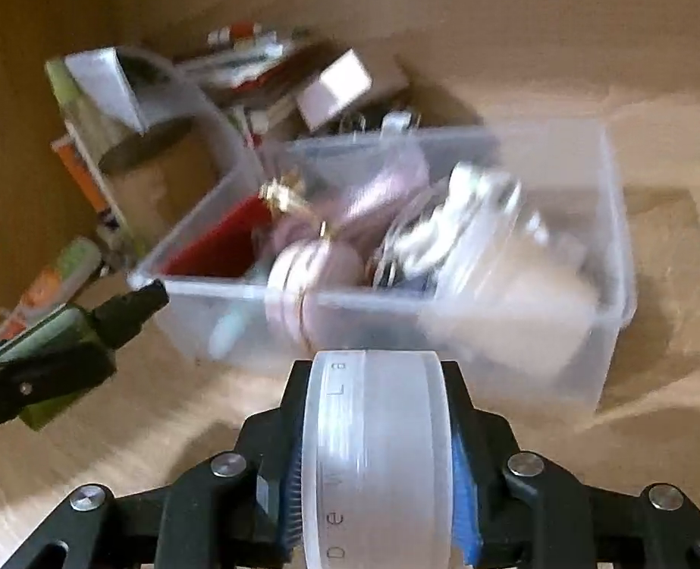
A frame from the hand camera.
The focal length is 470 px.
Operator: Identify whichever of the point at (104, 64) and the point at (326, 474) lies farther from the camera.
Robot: Probably the point at (104, 64).
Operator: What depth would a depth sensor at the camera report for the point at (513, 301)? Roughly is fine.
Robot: Close to 16 cm.
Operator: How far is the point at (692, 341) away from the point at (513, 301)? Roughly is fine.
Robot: I get 13 cm.
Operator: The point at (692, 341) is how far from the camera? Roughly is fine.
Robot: The point at (692, 341) sits about 20 cm away.
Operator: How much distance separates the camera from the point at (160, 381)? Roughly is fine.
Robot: That's 30 cm.
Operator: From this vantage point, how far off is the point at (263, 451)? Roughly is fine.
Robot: It's 8 cm away.
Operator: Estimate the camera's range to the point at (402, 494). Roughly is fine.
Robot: The camera is 8 cm from the point at (402, 494).
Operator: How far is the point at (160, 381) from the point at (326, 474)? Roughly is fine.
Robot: ~25 cm
